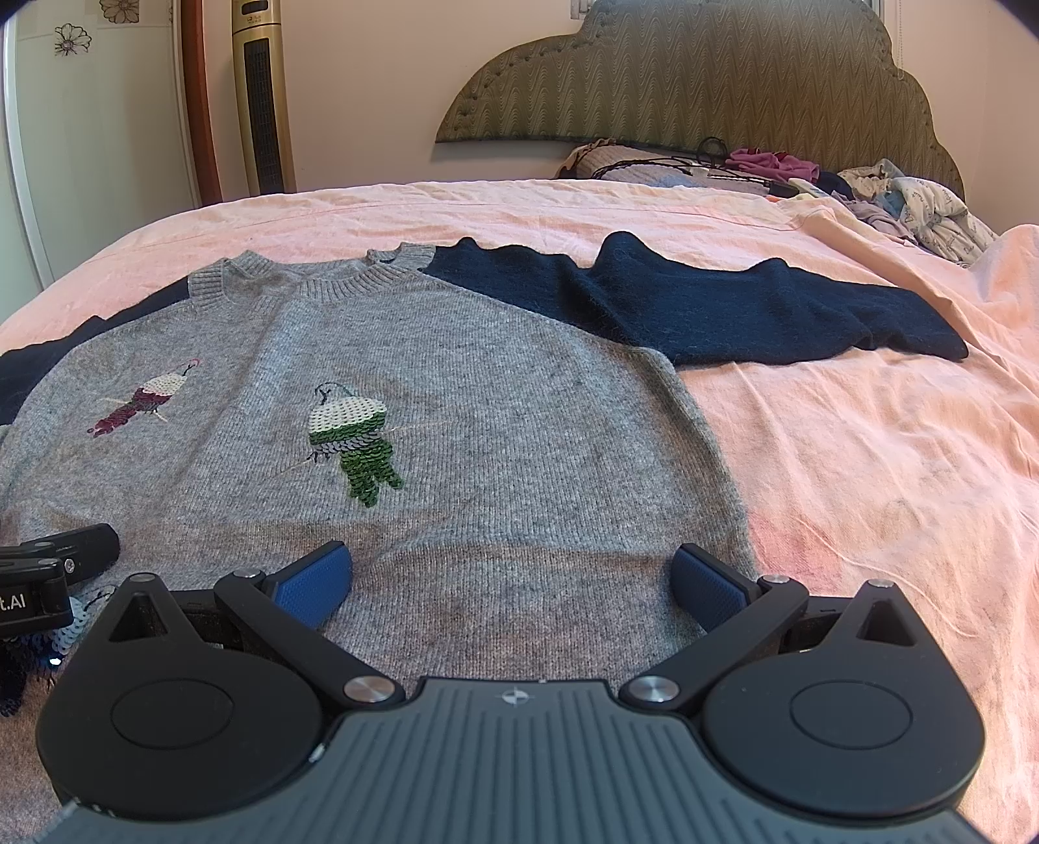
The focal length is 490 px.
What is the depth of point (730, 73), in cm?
98.4
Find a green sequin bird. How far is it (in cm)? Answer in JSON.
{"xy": [348, 423], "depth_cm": 19.5}
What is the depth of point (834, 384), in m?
0.220
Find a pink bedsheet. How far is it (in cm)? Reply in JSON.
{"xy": [900, 467], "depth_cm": 17.2}
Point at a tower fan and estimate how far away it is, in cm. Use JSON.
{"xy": [268, 98], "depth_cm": 86.2}
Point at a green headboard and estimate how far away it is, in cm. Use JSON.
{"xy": [802, 77], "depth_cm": 95.4}
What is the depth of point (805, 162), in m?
1.058
